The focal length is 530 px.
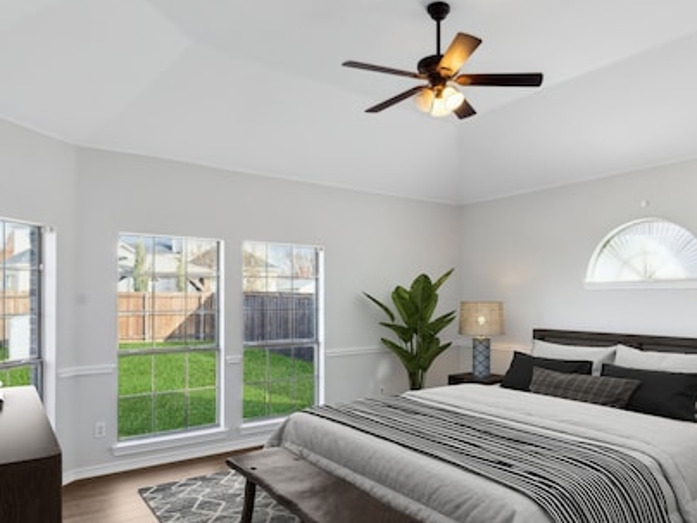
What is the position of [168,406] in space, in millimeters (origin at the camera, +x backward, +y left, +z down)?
(-4879, 1585, 1308)

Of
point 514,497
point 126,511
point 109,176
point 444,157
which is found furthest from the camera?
point 444,157

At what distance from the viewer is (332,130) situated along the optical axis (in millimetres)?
4960

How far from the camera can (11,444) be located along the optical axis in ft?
5.95

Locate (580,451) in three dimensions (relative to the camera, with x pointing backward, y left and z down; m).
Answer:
(-2.60, -1.22, 1.00)

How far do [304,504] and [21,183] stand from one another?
304cm

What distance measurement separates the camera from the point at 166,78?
411 cm

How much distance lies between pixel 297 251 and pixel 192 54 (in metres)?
2.20

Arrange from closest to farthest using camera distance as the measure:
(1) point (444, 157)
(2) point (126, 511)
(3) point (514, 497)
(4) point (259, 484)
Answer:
(3) point (514, 497)
(4) point (259, 484)
(2) point (126, 511)
(1) point (444, 157)

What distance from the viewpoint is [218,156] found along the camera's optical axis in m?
4.96

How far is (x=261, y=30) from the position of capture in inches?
142

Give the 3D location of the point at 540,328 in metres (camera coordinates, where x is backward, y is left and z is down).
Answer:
(-5.43, -2.06, 0.72)

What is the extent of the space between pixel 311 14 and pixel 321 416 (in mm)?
2552

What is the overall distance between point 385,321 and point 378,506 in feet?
11.8

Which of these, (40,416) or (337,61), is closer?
(40,416)

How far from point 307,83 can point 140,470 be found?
136 inches

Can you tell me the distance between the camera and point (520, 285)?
18.8 feet

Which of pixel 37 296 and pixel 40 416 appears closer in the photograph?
pixel 40 416

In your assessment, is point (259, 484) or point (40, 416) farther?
point (259, 484)

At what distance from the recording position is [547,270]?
5416mm

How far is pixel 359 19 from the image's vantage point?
341cm

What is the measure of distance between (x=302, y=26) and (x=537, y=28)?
58.5 inches

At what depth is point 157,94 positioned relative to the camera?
4228 mm
